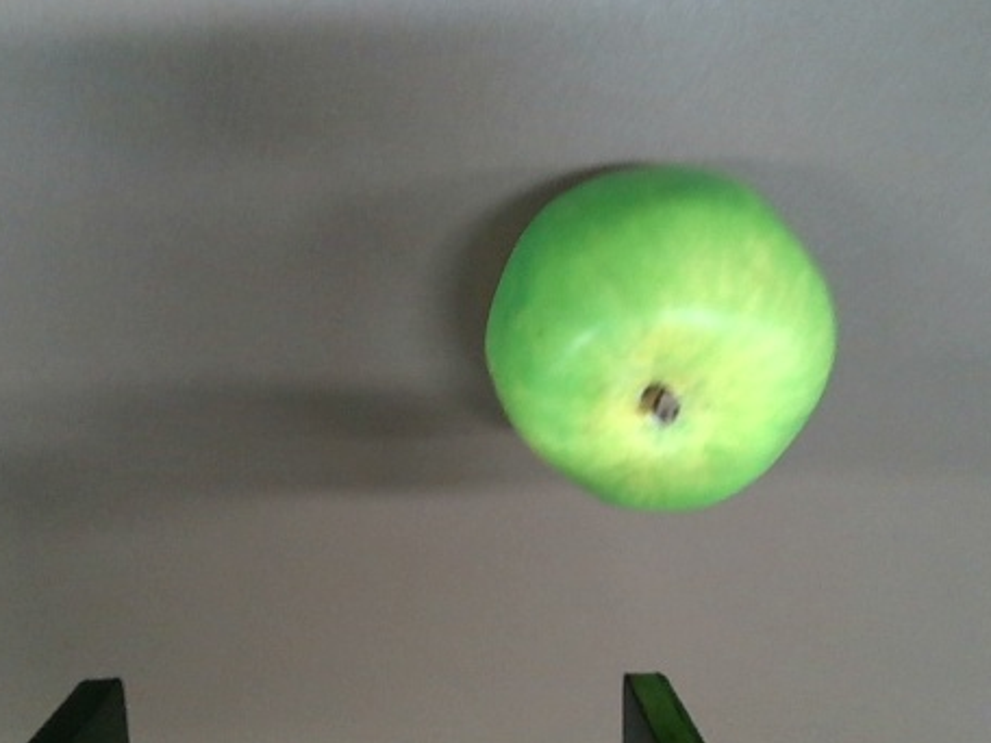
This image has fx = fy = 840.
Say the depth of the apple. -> ~6.7 inches
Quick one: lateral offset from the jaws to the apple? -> right 2.3 inches
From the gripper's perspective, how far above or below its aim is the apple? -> up 2.7 inches
